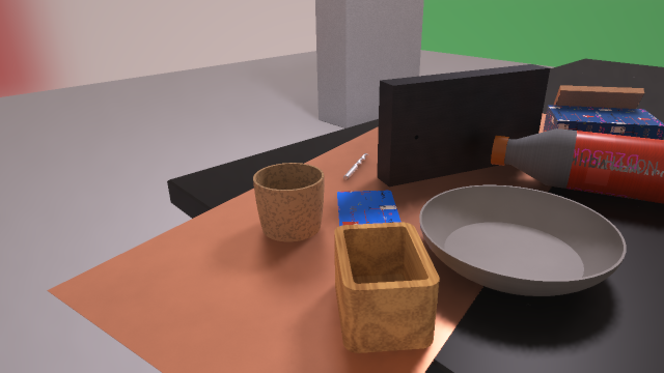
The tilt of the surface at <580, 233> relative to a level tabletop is 45 deg.
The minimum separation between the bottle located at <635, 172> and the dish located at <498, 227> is 0.059 meters.
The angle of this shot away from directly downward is 65 deg.
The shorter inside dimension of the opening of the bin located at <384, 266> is 0.042 meters.
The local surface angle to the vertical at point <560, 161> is 14 deg.
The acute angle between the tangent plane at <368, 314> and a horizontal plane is 90 deg.
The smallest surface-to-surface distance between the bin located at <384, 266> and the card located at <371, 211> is 0.058 meters.
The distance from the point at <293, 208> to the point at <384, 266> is 0.087 meters.
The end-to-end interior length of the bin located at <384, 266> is 0.060 meters.
